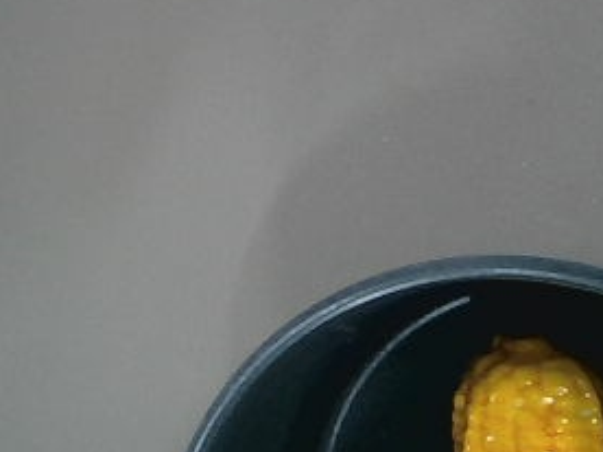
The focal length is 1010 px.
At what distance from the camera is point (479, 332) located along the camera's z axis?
30.7cm

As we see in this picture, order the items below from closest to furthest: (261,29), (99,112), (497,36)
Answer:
(497,36), (261,29), (99,112)

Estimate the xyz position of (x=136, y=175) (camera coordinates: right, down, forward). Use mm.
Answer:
(-58, -18, 353)

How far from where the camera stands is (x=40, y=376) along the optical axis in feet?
1.209

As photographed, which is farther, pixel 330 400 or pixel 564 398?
pixel 330 400

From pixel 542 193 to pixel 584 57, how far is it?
4.2cm

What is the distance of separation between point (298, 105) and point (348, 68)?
2.1cm

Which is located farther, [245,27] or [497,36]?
[245,27]

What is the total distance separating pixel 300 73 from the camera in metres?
0.331

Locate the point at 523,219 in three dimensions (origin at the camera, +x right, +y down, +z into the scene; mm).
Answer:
(67, -2, 306)

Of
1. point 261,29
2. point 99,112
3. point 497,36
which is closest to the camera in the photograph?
point 497,36

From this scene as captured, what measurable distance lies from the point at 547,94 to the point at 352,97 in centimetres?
6.2

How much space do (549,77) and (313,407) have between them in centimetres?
12.3

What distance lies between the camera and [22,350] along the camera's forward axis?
0.371 metres

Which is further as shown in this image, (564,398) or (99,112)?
(99,112)

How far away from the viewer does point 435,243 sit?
31.5 cm

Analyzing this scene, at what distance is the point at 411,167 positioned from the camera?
31.8 centimetres

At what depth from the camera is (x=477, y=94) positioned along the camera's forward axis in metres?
0.310

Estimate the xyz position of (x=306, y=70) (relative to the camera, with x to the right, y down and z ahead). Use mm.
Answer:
(2, -51, 330)

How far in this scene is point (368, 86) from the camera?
1.057 feet

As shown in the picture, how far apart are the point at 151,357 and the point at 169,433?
2.7cm

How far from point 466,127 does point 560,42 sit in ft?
0.124

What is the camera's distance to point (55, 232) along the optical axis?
1.199 ft
